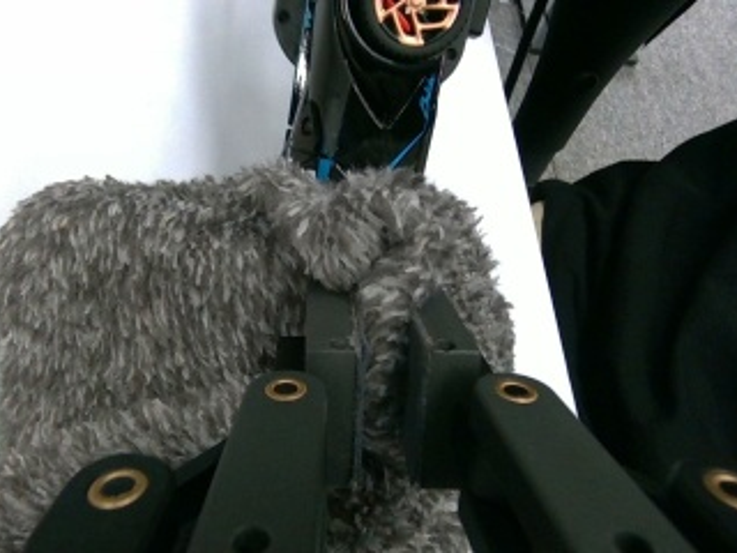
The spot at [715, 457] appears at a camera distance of 264 mm.
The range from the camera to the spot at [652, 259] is 326 mm.
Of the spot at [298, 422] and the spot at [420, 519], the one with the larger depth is the spot at [420, 519].
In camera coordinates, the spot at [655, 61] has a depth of 1308 mm.
